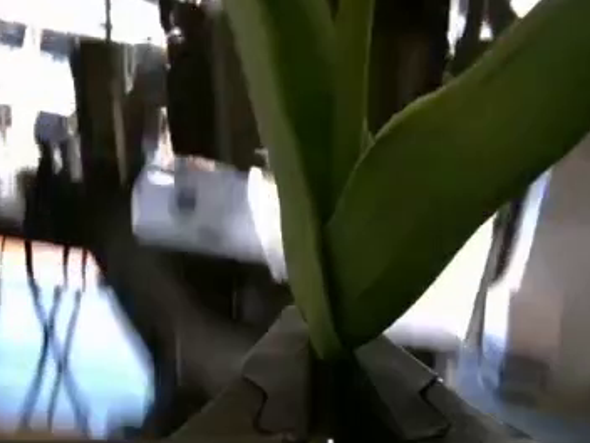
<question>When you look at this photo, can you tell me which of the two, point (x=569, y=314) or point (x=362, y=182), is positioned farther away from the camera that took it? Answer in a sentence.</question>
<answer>Point (x=569, y=314) is further away.</answer>
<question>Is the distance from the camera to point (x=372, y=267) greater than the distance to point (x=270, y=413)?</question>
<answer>yep</answer>
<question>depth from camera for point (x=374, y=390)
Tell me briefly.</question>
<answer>Somewhere near 7.0cm.</answer>
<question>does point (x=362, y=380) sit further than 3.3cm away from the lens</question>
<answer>yep</answer>
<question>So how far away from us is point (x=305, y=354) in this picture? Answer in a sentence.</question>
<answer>I'd say 8.0cm.</answer>
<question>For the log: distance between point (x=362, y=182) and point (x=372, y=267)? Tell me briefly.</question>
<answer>Around 1.3cm, point to point.</answer>
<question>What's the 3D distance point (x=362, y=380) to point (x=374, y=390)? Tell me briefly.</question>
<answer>Looks like 0.4cm.</answer>
